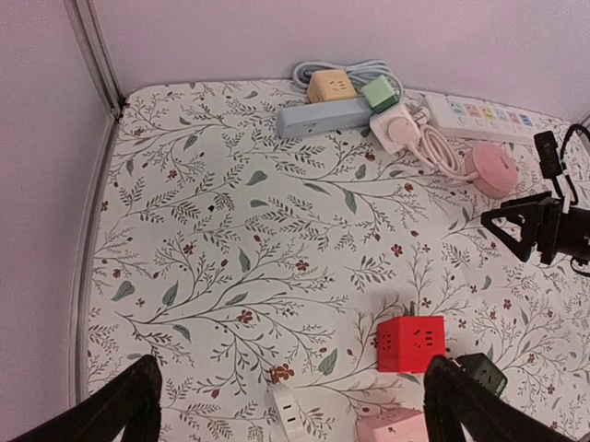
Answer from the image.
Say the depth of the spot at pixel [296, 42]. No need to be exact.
18in
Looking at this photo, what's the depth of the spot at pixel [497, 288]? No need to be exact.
15in
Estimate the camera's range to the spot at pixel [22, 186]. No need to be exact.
10in
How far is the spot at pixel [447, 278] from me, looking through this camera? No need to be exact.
15in
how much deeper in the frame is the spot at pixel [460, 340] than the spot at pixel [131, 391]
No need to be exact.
11in
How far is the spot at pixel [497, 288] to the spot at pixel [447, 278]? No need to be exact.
4in
